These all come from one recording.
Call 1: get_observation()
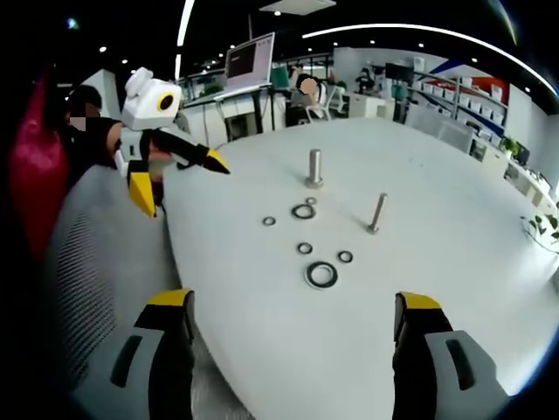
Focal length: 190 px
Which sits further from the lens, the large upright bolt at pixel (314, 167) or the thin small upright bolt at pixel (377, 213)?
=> The large upright bolt is further away.
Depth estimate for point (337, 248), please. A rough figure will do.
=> Approximately 213 millimetres.
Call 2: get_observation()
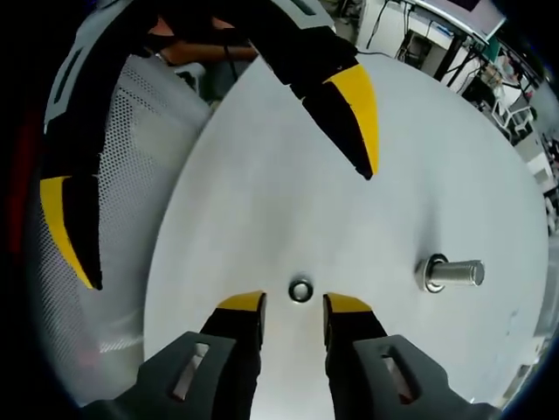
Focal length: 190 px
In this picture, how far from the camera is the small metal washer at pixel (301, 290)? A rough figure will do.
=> Looks like 135 millimetres.
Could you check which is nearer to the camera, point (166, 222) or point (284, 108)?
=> Going with point (166, 222).
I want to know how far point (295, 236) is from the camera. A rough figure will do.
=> I'd estimate 146 millimetres.
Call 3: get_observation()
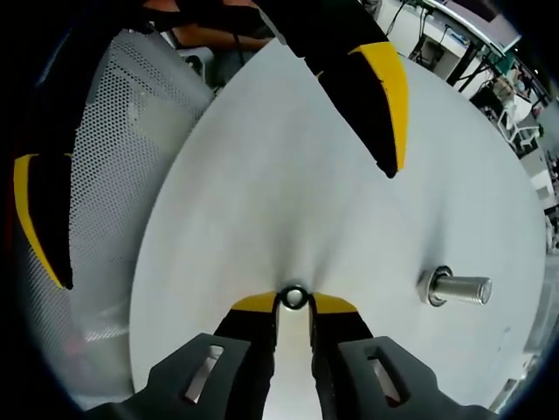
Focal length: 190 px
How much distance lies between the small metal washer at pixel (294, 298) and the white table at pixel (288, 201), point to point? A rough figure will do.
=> roughly 70 millimetres
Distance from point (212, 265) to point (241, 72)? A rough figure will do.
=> Best guess: 221 millimetres.
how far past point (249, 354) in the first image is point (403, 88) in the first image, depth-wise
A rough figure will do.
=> Approximately 2217 millimetres.
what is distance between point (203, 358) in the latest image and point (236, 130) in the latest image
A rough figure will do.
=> That's roughly 168 millimetres.
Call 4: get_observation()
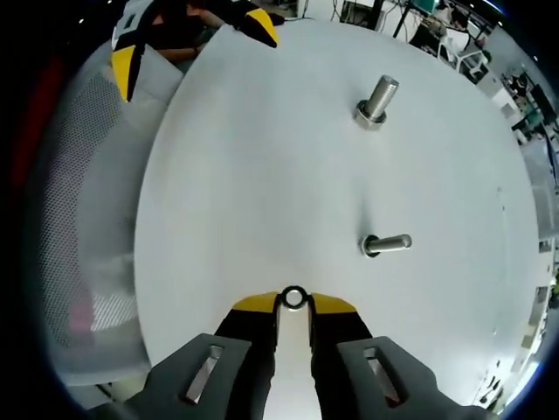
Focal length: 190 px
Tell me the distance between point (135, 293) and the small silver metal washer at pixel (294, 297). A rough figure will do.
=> About 175 millimetres, straight-line.
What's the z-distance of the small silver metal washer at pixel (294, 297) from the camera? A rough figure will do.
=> Somewhere near 115 millimetres.
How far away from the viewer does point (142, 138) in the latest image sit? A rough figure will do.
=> The camera is 183 millimetres from point (142, 138) in the latest image.
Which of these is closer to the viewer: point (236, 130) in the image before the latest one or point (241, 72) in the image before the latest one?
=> Looks like point (236, 130) in the image before the latest one.
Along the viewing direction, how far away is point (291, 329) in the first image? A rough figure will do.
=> Approximately 144 millimetres.
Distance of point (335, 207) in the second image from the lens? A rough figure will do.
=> Looks like 151 millimetres.
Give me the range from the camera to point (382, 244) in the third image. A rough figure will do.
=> Roughly 129 millimetres.
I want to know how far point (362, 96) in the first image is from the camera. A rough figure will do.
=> Around 2428 millimetres.
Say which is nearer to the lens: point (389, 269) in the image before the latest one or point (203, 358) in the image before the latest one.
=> Looks like point (203, 358) in the image before the latest one.
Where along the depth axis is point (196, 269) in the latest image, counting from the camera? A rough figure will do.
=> About 146 millimetres from the camera.
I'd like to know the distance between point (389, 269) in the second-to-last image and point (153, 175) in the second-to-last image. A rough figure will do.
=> Estimated: 234 millimetres.
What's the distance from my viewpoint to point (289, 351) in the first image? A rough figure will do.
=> Depth: 128 millimetres.
